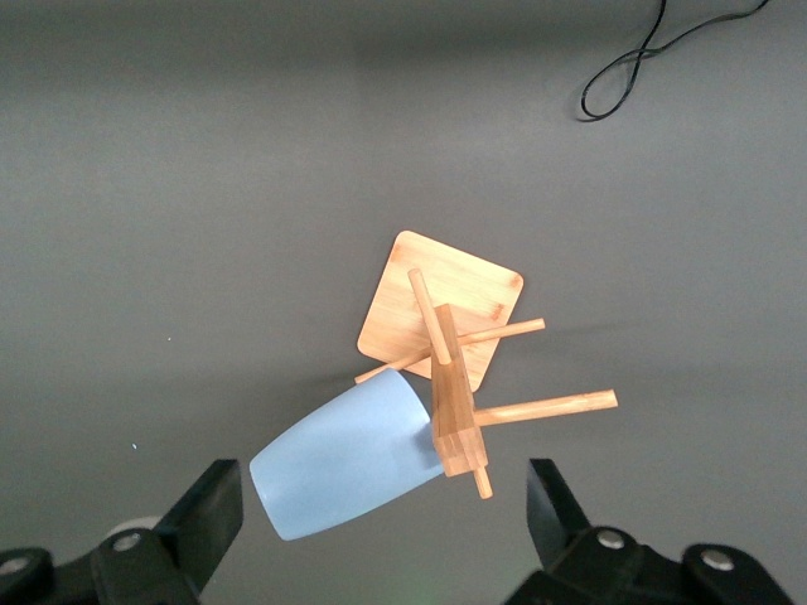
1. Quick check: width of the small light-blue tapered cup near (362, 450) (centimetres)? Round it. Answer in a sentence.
The real width of the small light-blue tapered cup near (362, 450) is roughly 7 cm.
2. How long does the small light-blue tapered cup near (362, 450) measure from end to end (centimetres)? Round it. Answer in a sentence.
The longest visible dimension of the small light-blue tapered cup near (362, 450) is 11 cm.
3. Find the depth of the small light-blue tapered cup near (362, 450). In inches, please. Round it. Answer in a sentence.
The small light-blue tapered cup near (362, 450) appears at a camera distance of 11 in.
